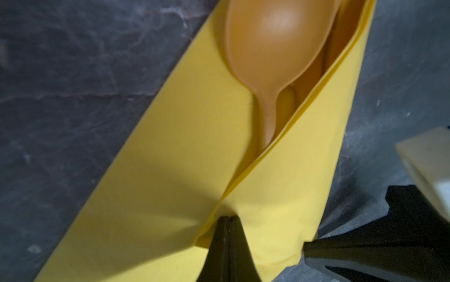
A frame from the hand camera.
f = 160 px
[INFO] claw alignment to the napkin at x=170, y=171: 3 cm to the left, 4 cm up.
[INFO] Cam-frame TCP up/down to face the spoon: Up.
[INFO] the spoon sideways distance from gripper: 2 cm to the right.
